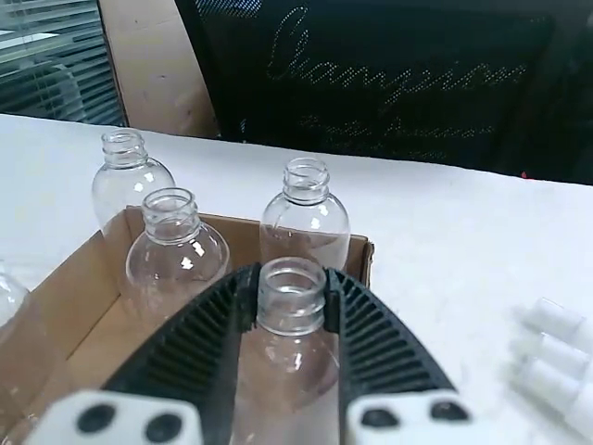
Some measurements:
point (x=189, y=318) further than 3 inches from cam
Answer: Yes.
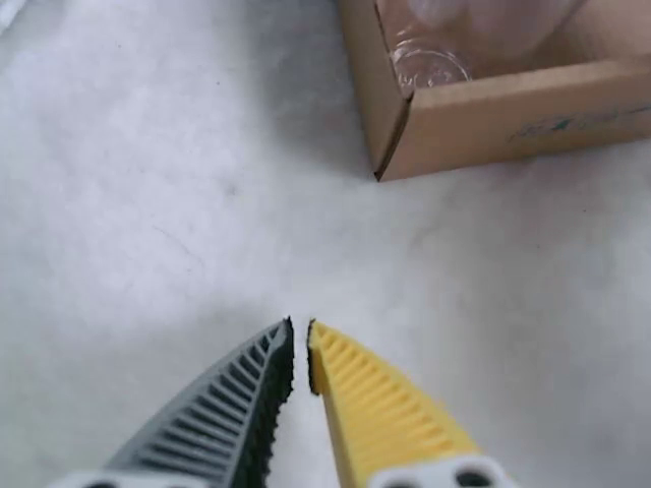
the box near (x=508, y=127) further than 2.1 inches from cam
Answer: Yes.
